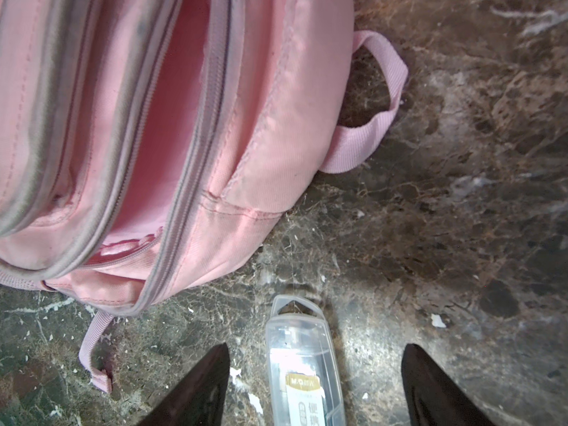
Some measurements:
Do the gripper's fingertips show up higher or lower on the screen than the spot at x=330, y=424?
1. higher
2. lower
1. higher
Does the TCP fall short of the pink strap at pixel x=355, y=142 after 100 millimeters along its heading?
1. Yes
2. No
2. No
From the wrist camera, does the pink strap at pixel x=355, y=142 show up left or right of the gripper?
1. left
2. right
2. right
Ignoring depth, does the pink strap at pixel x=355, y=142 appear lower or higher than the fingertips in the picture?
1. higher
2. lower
1. higher
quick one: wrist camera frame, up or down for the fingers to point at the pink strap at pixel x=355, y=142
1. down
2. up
2. up
